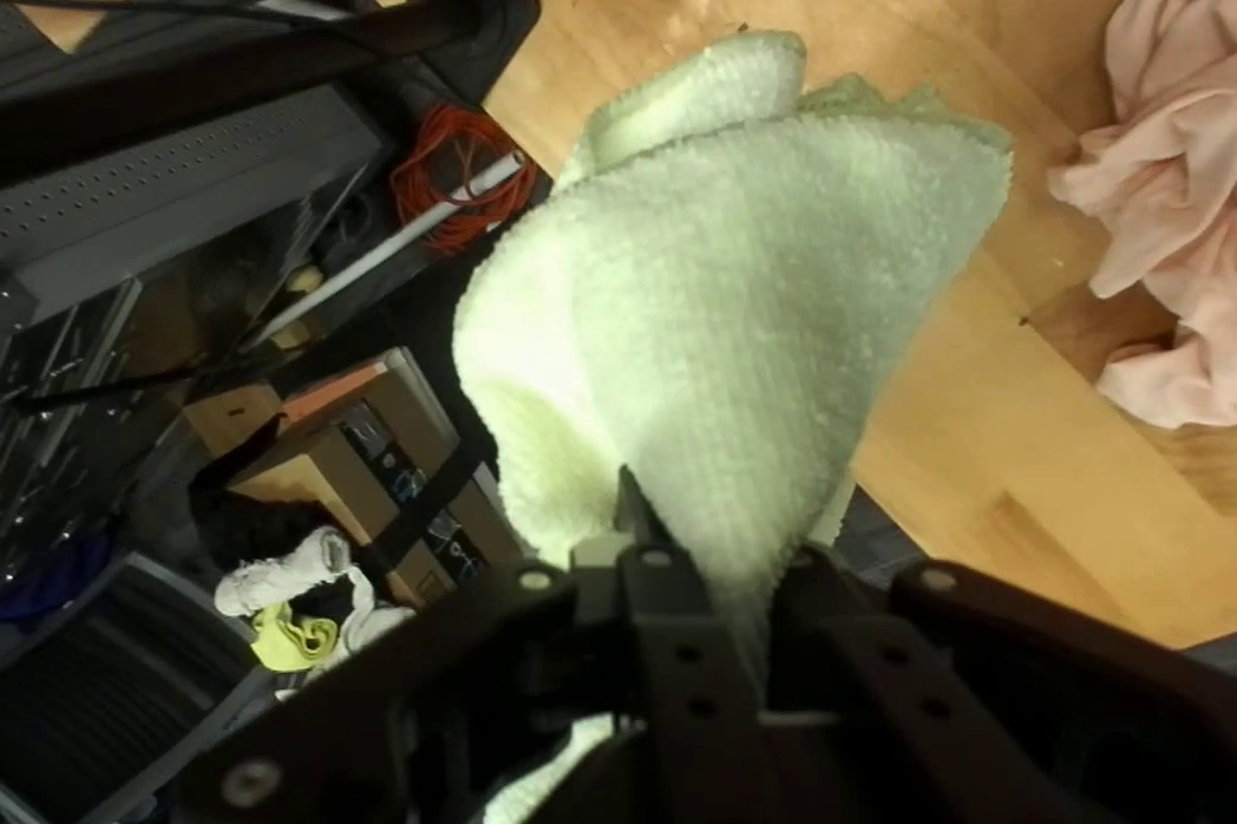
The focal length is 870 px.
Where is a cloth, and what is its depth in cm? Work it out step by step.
Location: (691, 308)
Edge pixels: (527, 215), (874, 397)
Apparent size = sqrt((874 - 527)**2 + (397 - 215)**2) = 392 px
Real size ~ 7.2 cm
Distance from the camera = focal length * real size / apparent size = 870 * 7.2 / 392 = 16.0 cm
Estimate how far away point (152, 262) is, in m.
1.11
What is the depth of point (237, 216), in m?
1.25
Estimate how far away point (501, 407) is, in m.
0.18
